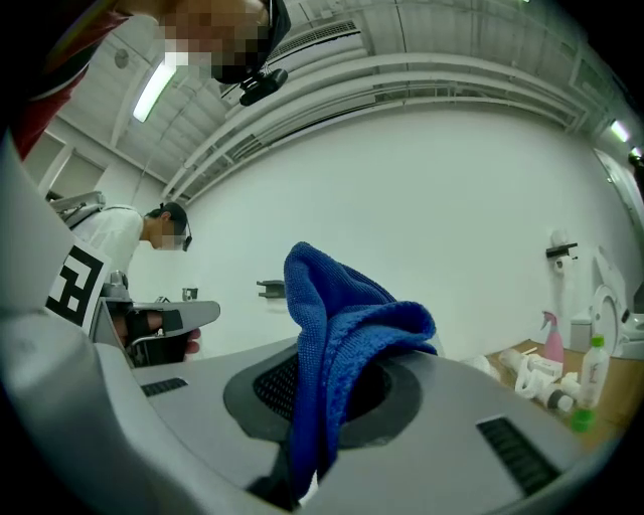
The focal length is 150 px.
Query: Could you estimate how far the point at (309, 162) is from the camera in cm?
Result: It's roughly 122.7 cm from the lens.
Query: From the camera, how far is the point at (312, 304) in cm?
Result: About 9.1 cm from the camera.
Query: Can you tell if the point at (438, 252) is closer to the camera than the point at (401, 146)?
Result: Yes
